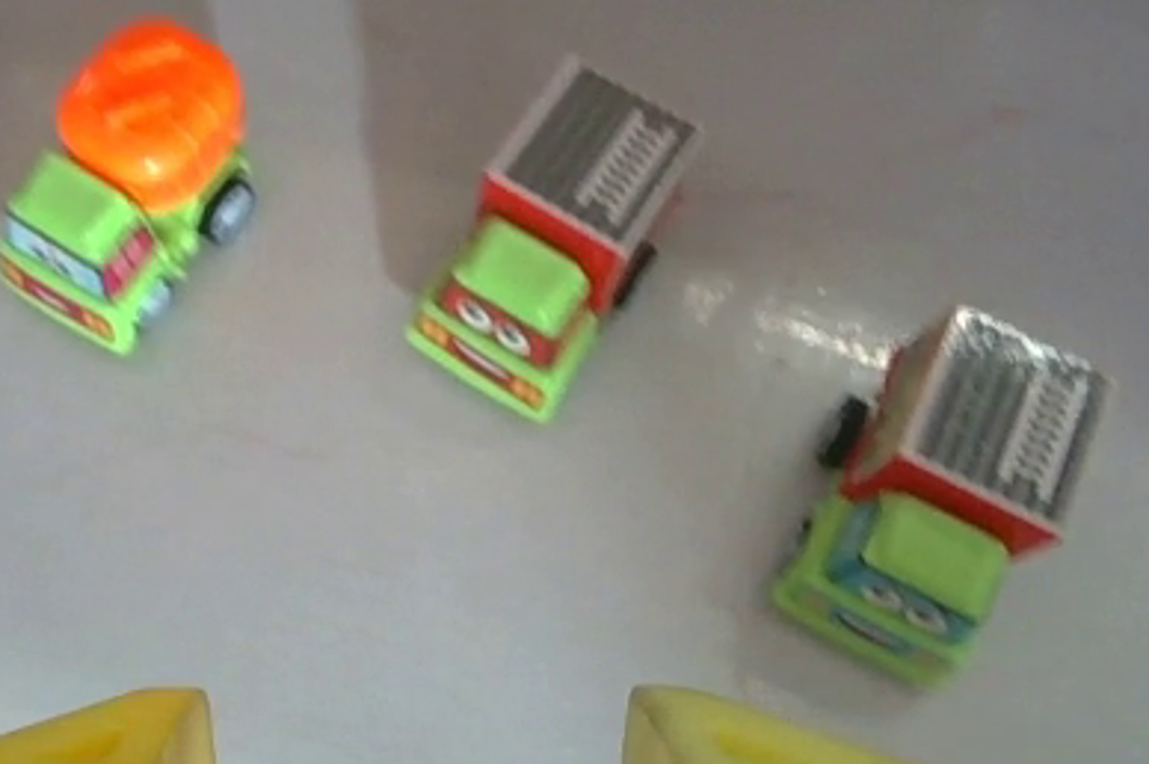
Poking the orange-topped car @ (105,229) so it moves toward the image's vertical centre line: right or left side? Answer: Left.
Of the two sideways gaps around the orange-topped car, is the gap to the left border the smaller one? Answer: Yes.
